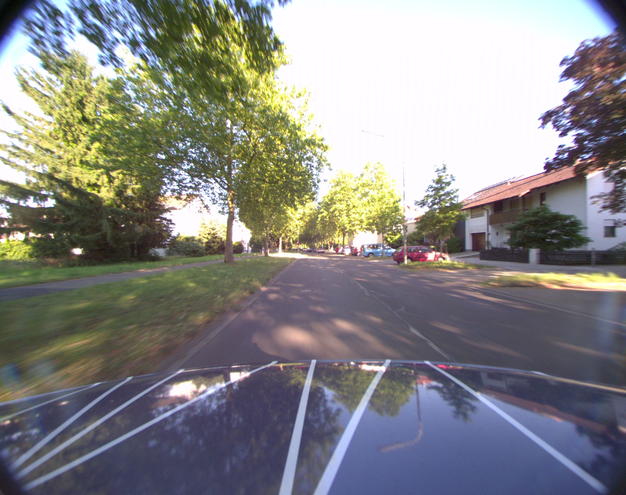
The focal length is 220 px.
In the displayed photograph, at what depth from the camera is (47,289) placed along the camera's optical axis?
8.14 meters

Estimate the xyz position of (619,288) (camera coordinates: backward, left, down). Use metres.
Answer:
(-7.13, -9.91, 1.25)

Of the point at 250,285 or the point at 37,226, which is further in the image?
the point at 37,226

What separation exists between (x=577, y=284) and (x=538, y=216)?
35.1ft

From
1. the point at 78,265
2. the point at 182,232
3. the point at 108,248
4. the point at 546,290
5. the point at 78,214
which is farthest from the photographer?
the point at 182,232

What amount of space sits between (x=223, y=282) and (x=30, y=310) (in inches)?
202

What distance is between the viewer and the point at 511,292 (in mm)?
7098

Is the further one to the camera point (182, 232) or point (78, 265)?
point (182, 232)

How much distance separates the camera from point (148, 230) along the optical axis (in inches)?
858

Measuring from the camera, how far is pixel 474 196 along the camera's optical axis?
104 feet

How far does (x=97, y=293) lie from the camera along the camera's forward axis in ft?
22.5

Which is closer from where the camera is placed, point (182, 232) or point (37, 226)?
point (37, 226)

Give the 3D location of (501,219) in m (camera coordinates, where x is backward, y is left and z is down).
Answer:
(-21.07, -17.98, -2.91)

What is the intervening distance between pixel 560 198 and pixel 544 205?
4.01 feet

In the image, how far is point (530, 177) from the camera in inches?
919

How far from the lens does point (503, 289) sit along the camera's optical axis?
23.8 ft

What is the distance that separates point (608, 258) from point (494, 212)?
1072 cm

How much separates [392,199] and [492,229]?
34.3 ft

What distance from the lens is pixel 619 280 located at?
792cm

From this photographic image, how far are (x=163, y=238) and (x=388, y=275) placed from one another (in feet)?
78.2

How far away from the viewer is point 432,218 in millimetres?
14195

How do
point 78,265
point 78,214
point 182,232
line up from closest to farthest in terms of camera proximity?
1. point 78,214
2. point 78,265
3. point 182,232

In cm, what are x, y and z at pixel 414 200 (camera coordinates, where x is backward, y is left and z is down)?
(-1527, -699, -339)
